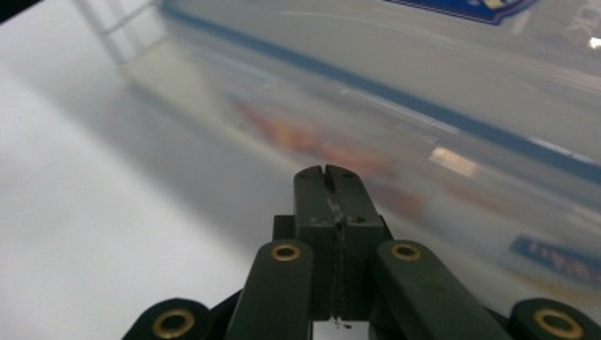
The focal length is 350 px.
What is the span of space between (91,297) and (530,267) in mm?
184

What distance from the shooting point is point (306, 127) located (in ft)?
0.66

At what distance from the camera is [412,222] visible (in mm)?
158

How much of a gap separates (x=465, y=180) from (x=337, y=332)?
0.302 ft

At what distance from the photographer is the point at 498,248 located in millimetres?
138

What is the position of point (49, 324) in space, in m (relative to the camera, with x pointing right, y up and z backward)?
(-0.112, -0.069, -0.153)

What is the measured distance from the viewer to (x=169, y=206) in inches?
7.12

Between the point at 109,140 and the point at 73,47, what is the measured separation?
0.12 meters

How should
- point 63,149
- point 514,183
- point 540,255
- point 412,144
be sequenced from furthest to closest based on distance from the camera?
1. point 63,149
2. point 412,144
3. point 514,183
4. point 540,255

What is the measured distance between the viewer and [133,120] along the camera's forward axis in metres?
0.22

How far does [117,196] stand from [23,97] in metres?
0.14

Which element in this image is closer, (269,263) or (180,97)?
(269,263)

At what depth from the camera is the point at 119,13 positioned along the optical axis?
0.979 ft

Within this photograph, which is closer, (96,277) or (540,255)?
(540,255)

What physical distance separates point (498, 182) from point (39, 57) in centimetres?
33.5

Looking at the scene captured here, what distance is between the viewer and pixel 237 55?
0.800ft

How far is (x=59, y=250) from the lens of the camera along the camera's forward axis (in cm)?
17.5

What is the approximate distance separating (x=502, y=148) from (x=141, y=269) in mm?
183

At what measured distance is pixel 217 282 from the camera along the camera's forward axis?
0.15 metres

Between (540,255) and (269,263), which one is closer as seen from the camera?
(269,263)

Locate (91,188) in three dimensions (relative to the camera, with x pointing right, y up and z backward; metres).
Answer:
(-0.117, -0.010, -0.195)

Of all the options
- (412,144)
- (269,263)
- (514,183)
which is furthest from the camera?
(412,144)

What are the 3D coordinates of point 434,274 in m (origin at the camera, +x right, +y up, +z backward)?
(0.024, -0.019, -0.064)
